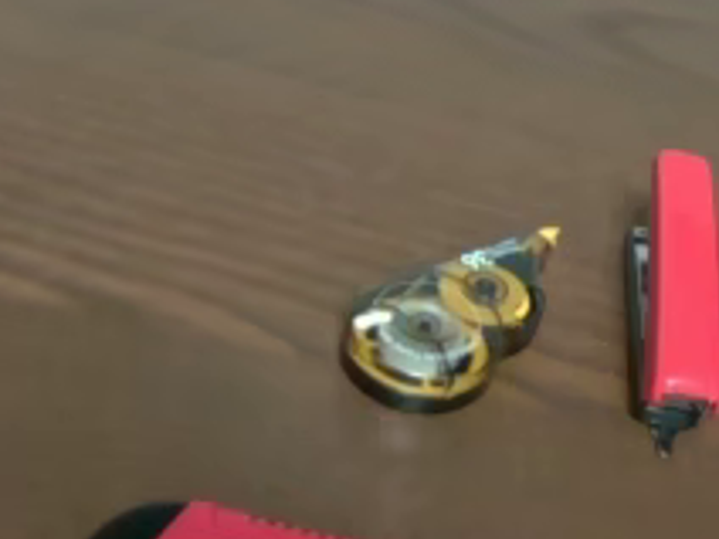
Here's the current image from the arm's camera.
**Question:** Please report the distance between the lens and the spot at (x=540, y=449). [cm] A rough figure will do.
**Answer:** about 31 cm

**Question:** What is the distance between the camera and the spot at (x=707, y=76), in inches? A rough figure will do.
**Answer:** about 19 in

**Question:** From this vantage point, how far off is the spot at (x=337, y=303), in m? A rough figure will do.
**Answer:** about 0.35 m

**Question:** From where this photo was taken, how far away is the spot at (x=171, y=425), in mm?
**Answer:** about 304 mm

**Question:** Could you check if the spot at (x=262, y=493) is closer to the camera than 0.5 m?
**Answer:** yep

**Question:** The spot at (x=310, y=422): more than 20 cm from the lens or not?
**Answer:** yep

